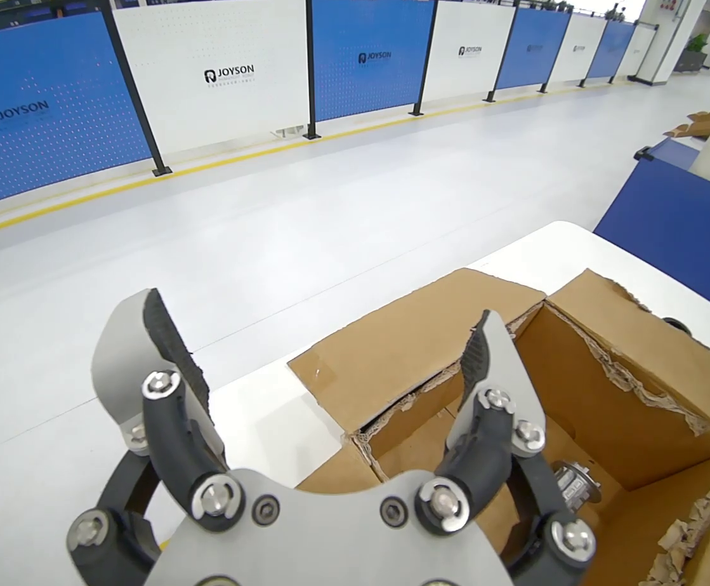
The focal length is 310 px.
Of the two, point (150, 80) and the box at (598, 364), which is closest to the camera? box at (598, 364)
How much distance lies between point (150, 80) and the box at (598, 364), point to point in feet? A rough figure will do. Just the number. 9
From the camera, how far is point (257, 367) in feet? A rough figure will do. Just the number. 4
